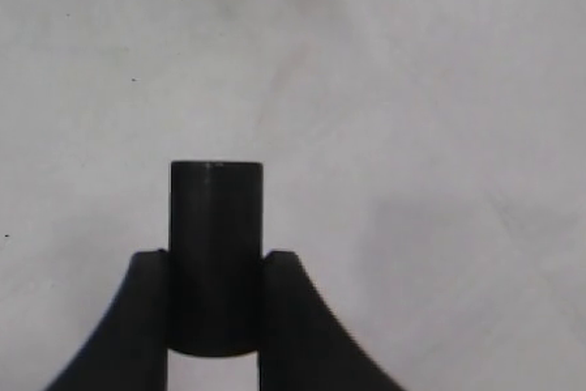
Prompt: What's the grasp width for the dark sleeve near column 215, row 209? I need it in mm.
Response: 16

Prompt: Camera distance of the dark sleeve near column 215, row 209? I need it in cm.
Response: 11.2

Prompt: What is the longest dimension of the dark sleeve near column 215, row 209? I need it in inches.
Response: 1.3

